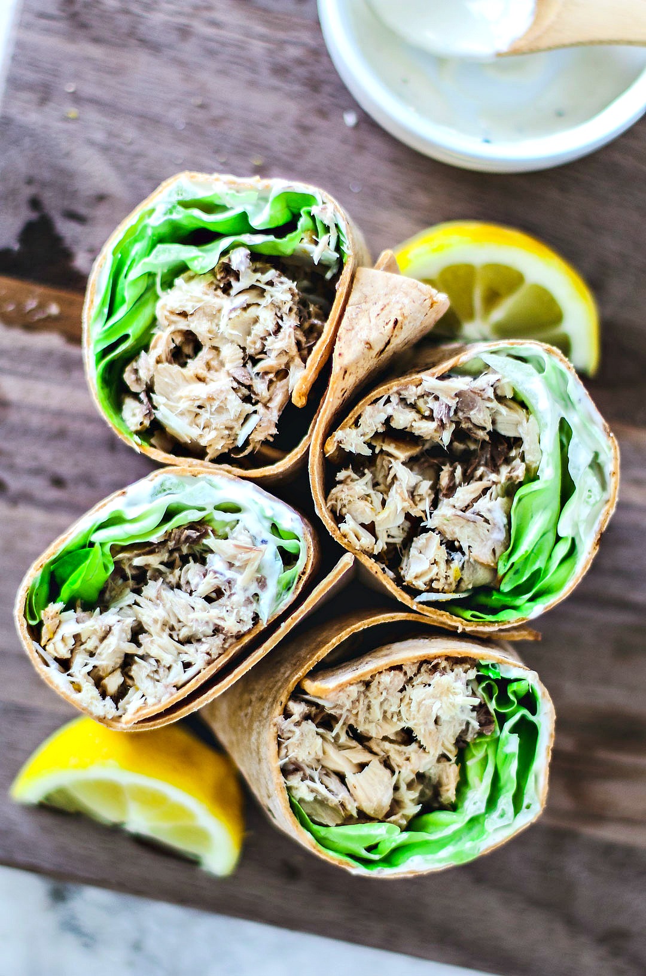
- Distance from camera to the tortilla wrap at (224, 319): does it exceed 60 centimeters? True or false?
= false
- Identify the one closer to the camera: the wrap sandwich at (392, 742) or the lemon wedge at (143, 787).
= wrap sandwich
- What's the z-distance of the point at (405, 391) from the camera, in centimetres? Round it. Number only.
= 25
